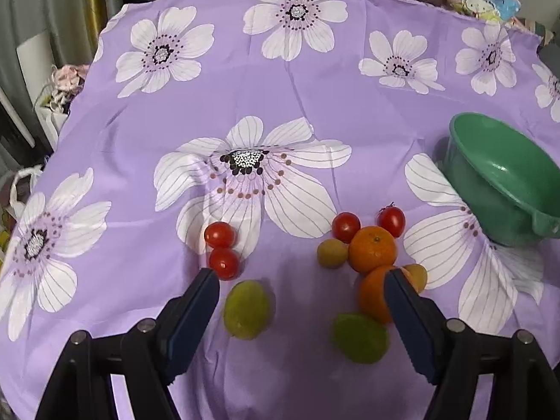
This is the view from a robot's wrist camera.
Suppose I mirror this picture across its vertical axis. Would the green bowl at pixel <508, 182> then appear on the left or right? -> left
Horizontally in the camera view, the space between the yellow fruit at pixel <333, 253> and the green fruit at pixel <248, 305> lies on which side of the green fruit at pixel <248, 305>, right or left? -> right
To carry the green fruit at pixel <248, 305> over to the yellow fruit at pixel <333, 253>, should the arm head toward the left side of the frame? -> no
